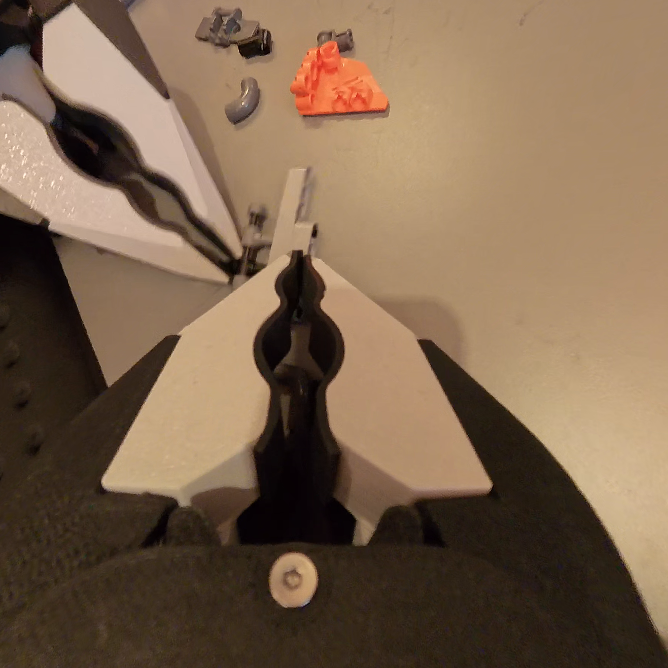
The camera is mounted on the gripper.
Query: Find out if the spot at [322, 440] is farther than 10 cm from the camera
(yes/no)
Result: No.
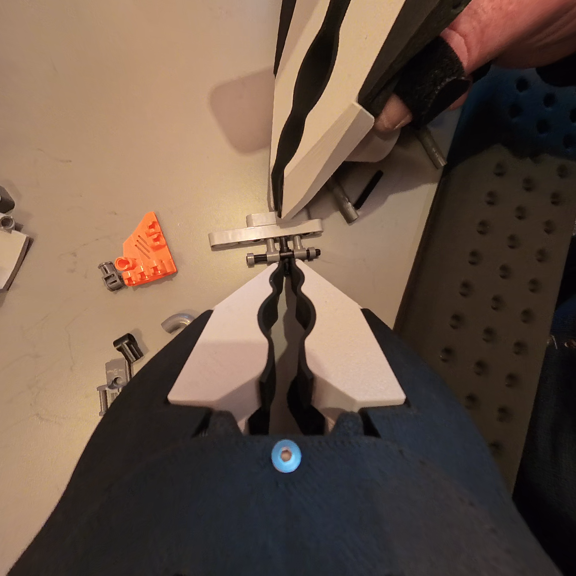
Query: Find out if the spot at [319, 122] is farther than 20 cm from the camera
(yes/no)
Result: No.
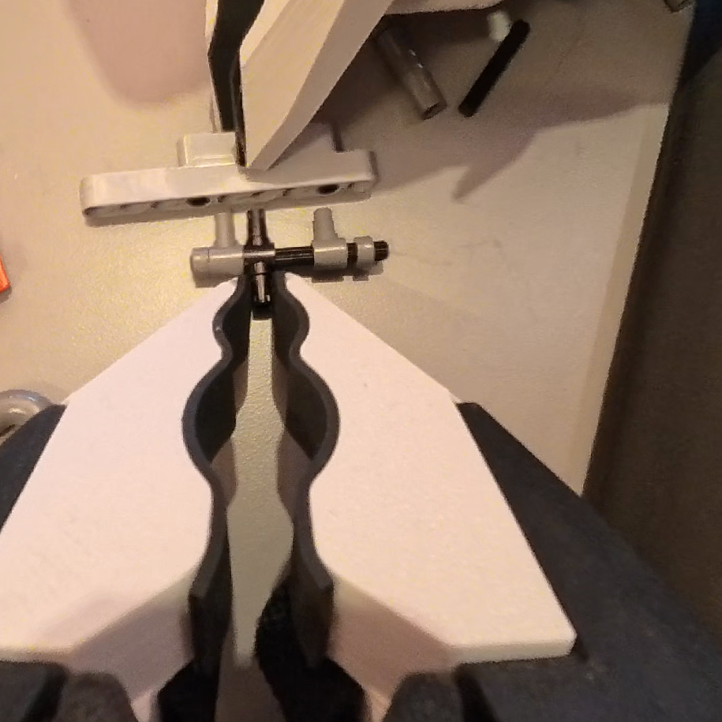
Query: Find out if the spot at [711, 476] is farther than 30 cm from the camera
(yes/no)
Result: No.
